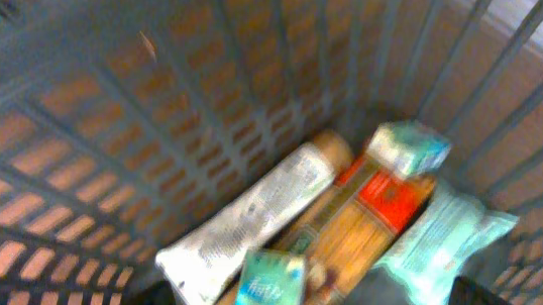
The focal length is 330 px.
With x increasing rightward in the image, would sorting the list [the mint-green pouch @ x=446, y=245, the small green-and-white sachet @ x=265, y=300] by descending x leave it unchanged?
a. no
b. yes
b.
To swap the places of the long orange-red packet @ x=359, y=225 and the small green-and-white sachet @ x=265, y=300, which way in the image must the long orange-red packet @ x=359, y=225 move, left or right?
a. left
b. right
a.
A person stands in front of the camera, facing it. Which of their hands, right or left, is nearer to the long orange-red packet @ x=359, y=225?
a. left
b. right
a.
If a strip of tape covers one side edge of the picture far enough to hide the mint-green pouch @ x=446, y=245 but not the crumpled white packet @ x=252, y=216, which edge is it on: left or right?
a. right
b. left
a.
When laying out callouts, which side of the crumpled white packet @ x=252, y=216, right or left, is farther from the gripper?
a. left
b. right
a.
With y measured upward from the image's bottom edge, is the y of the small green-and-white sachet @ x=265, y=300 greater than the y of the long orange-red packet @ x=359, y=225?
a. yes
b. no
b.
